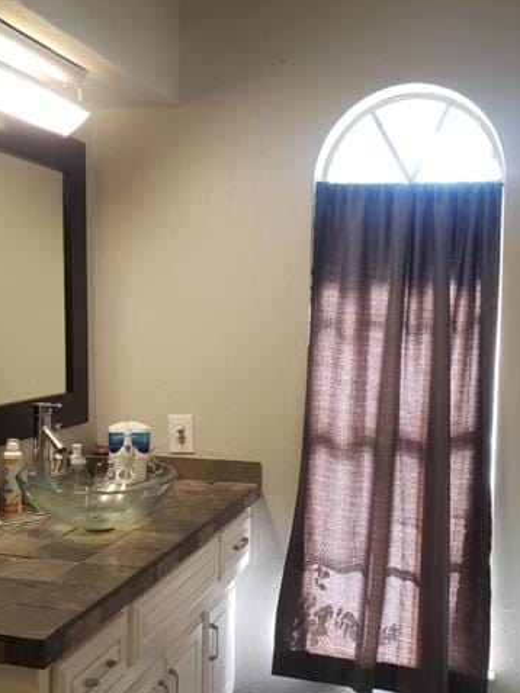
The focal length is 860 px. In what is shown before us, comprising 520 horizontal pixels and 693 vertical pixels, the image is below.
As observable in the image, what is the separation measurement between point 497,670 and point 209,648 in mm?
920

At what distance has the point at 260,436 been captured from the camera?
2.87 m

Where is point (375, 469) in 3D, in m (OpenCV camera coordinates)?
(0.36, 0.39, 2.69)

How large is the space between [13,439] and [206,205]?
102 centimetres

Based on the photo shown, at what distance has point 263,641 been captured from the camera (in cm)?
288

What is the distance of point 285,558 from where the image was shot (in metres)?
2.84

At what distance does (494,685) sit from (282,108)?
6.42 ft

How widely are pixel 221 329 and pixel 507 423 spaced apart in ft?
3.17

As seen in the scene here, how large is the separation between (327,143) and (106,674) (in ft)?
5.84

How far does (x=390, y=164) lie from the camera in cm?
286

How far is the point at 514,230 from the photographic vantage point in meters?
2.64

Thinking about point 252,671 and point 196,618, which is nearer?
point 196,618

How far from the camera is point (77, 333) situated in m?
2.87

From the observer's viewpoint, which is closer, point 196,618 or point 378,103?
point 196,618

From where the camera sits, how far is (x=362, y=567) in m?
2.71

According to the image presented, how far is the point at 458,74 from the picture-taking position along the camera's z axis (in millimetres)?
2696

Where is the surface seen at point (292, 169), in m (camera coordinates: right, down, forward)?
(0.10, -0.57, 2.83)

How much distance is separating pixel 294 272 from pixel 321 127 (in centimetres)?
46

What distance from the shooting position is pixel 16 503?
7.68ft

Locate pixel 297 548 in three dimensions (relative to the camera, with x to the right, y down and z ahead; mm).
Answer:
(121, 659, 2776)
